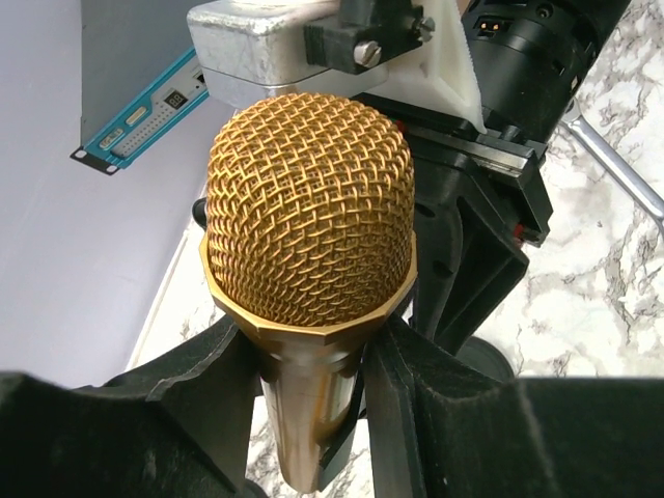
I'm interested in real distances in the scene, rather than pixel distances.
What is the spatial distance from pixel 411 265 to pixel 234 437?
58 millimetres

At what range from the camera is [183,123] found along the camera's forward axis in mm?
683

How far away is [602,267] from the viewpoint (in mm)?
425

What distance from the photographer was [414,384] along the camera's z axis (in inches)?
2.74

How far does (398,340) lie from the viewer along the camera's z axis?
0.320 feet

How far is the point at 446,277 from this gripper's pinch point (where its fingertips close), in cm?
5.0

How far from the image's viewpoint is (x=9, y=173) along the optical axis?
0.492 metres

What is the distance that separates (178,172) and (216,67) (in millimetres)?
640

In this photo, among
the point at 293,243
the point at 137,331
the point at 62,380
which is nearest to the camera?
the point at 293,243

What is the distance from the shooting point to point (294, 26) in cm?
8.9

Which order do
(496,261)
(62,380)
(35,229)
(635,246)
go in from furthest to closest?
(62,380) → (35,229) → (635,246) → (496,261)

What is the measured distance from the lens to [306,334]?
0.291 ft

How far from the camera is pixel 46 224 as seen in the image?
53.9cm

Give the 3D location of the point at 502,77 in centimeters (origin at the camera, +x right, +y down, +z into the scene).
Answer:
(6.1, -6.4, 14.6)

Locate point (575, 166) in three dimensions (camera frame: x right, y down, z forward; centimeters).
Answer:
(27.9, -10.1, 46.7)

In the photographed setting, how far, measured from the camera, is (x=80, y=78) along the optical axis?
534 mm

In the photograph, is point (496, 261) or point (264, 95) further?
point (496, 261)

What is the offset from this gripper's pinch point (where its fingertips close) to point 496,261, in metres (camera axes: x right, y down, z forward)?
(0.076, -0.015, 0.026)

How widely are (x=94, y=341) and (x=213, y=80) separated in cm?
65.0

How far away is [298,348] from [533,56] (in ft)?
0.439

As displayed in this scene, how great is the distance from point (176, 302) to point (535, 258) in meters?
0.545

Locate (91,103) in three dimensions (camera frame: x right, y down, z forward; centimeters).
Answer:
(-23.7, -14.7, 39.2)

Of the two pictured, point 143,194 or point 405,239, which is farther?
point 143,194

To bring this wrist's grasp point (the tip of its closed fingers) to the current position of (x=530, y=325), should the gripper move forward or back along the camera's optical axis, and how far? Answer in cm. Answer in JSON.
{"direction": "forward", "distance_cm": 28.9}

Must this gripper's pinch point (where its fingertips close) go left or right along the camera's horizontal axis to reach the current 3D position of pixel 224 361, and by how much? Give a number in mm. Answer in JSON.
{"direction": "left", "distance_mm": 18}

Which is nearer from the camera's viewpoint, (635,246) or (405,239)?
(405,239)

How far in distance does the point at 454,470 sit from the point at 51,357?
0.695m
